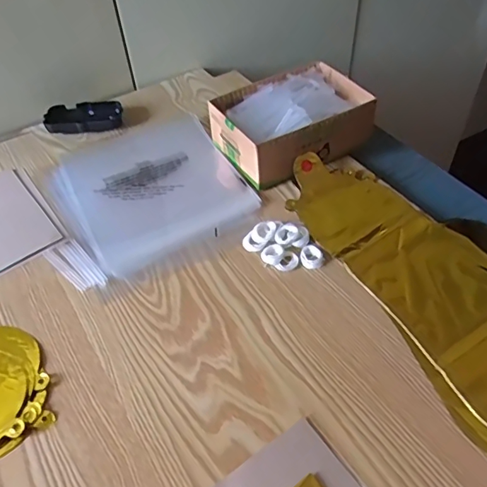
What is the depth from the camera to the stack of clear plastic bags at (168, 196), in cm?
61.9
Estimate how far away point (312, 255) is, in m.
0.523
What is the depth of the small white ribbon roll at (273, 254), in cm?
52.7
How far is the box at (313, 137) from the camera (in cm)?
63.2
